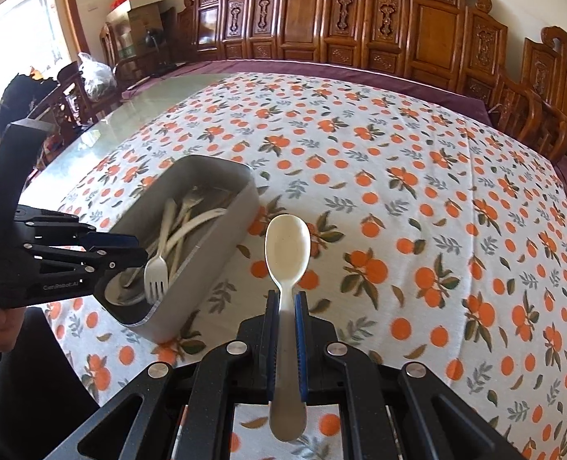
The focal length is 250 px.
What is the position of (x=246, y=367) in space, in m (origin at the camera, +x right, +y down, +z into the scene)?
(-0.012, 0.045, 0.074)

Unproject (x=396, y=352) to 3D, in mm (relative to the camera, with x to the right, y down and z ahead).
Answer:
(100, 108, 189)

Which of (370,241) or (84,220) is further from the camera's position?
(84,220)

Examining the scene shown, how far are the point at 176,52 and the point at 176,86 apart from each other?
130.6 cm

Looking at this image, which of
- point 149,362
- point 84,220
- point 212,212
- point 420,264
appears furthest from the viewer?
point 84,220

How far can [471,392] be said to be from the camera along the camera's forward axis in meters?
0.15

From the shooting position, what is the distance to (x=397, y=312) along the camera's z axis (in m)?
0.21

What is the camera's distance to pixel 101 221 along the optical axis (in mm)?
330

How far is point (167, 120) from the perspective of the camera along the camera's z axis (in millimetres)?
532

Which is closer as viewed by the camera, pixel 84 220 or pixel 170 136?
pixel 84 220

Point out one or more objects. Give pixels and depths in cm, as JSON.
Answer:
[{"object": "cream fork", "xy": [156, 274], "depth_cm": 22.3}, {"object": "grey rectangular metal tray", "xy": [201, 264], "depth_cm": 22.2}, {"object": "cream plastic spoon", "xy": [286, 247], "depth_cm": 16.5}, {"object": "orange-print tablecloth", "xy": [452, 206], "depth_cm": 28.9}]

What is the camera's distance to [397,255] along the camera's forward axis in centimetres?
25.1

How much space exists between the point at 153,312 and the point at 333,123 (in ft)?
1.37

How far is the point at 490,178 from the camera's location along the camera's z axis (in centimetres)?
32.2

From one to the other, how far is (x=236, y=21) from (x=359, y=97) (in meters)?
1.31

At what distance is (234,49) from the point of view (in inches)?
51.94

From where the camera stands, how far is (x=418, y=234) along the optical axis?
0.869ft

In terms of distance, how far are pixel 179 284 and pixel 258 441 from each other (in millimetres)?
150
